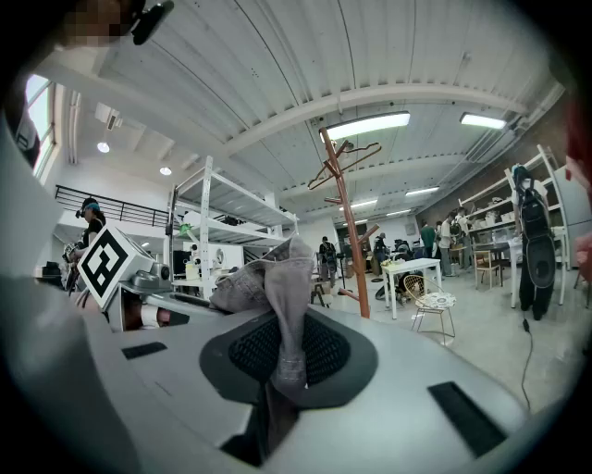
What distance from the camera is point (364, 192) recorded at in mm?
3952

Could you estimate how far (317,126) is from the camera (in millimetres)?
1635

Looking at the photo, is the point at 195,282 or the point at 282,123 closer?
the point at 195,282

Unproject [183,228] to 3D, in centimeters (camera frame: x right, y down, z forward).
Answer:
(-84.4, -6.0, 87.2)

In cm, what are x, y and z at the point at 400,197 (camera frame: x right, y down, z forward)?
(360.6, -134.3, 411.1)

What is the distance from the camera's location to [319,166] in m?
2.615

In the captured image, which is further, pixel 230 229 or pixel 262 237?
pixel 262 237

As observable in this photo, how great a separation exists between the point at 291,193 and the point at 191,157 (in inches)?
90.24

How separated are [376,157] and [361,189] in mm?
1391

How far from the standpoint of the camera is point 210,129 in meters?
1.367

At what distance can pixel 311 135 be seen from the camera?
5.920ft

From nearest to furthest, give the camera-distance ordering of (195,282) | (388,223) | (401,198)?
(195,282) → (401,198) → (388,223)

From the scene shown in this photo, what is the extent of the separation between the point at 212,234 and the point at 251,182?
5.616 feet

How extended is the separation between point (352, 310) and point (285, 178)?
297.1 centimetres

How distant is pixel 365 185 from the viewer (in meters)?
3.518

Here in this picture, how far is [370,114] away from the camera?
4.568ft

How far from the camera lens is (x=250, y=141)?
1.540 m

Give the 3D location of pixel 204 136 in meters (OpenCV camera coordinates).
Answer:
(-1.166, -1.262, 1.353)

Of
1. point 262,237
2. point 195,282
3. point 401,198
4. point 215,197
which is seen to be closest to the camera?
point 195,282

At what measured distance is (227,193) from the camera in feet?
4.132

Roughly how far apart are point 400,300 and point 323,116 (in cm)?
314.5

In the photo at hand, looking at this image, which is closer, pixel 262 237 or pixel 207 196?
pixel 207 196

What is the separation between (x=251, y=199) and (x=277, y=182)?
1794mm
